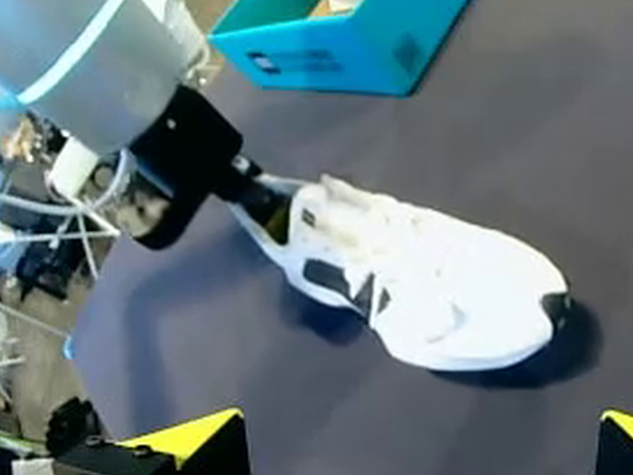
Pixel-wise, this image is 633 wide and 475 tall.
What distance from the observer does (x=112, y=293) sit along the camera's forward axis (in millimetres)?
903

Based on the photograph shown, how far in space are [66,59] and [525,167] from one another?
1.322 feet

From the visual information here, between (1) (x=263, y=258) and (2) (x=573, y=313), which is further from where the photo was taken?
(1) (x=263, y=258)

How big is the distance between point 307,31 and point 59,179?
160.7 centimetres

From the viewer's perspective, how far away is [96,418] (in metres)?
2.269

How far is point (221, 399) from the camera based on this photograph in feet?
1.888

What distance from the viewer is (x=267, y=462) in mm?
489

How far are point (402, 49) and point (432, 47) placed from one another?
2.24 inches

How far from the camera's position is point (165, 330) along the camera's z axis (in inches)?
28.28

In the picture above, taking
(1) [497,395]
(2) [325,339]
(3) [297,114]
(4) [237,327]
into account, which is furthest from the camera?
(3) [297,114]

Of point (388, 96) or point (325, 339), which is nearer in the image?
point (325, 339)

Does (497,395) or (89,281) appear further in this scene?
(89,281)

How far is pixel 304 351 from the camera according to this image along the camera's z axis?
51.9cm

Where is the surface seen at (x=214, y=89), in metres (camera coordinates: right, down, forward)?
(-0.228, -0.313, 1.003)

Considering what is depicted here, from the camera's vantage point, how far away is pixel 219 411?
1.869ft

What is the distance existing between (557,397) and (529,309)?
97 millimetres

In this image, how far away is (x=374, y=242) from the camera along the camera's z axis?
37.0 centimetres

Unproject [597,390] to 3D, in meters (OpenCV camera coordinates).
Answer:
(0.209, 0.119, 0.313)

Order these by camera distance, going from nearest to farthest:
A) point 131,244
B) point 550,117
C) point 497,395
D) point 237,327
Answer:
point 497,395
point 550,117
point 237,327
point 131,244

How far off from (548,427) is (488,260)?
144 mm

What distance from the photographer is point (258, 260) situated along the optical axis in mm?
638

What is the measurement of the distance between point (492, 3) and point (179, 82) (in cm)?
47.1

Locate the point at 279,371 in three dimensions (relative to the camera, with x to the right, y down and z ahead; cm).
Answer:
(-4.5, 14.9, 53.3)
